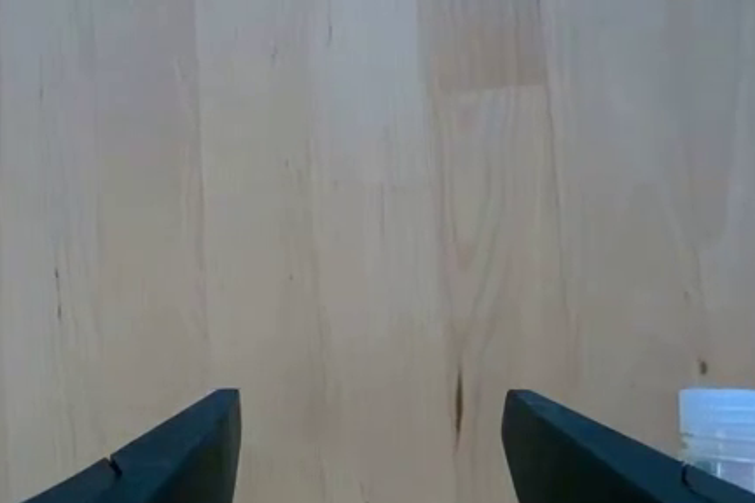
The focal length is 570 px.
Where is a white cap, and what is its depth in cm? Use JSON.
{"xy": [722, 414], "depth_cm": 18.5}
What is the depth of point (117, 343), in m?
0.239
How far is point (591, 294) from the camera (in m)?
0.216
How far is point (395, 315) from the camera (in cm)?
22.5
